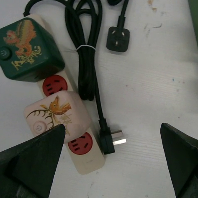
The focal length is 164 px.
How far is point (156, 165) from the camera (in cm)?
27.4
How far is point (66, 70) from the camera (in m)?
0.248
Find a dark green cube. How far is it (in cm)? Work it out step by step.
Location: (25, 47)
Edge pixels: (13, 23), (40, 80)
Apparent size = √((40 − 13)² + (80 − 23)²) = 63 px
Real size ≈ 7.3 cm
Distance = focal length × real size ÷ apparent size = 164 × 7.3 ÷ 63 = 19.0 cm
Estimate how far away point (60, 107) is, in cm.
17.8
